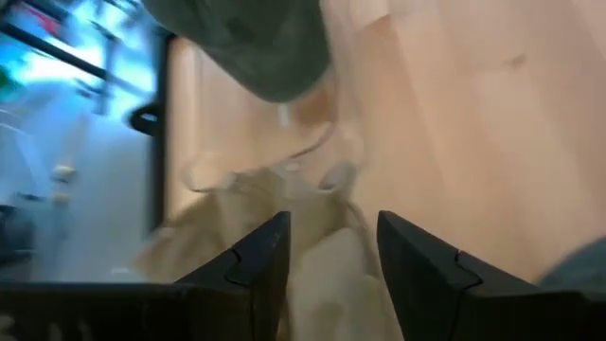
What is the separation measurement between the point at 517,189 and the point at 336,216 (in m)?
0.184

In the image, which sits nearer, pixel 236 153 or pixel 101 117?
pixel 236 153

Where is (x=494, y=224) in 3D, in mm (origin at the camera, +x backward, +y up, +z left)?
(-252, -42, -156)

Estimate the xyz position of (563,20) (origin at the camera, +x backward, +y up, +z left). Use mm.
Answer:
(-264, 133, -224)

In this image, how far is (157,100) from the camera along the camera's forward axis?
52.1 cm

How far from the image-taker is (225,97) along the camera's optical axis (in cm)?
46.5

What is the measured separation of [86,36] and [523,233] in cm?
402.2

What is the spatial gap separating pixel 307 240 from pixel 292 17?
251 mm

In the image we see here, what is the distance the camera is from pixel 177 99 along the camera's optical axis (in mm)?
528

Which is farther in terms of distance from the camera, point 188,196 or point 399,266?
point 188,196

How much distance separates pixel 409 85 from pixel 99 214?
2441mm

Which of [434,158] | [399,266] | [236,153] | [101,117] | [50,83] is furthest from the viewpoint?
[50,83]

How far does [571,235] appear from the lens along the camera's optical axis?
22.6 cm

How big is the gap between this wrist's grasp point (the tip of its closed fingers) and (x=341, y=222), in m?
0.047

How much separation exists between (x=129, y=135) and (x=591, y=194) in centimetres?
252.8

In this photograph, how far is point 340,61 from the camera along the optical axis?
0.374 m

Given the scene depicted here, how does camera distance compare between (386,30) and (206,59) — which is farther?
(206,59)

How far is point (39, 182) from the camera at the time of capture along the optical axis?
2785 mm

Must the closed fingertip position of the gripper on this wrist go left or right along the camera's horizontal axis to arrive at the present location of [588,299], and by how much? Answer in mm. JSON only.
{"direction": "right", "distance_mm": 22}

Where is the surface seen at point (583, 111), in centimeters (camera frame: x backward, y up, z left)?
(-24.1, 5.0, -22.1)

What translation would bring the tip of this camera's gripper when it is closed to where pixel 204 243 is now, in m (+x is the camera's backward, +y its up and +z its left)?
(-0.110, -0.031, 0.083)

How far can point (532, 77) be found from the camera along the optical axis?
26.5 cm

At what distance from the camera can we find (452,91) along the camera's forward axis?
0.297 meters

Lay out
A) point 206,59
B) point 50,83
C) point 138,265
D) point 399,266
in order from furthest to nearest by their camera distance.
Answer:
point 50,83 → point 206,59 → point 138,265 → point 399,266

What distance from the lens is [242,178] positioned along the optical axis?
0.232m

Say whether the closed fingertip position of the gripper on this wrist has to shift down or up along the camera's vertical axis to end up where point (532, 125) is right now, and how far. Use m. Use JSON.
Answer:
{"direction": "up", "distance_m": 0.060}

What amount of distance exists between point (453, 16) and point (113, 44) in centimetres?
334.4
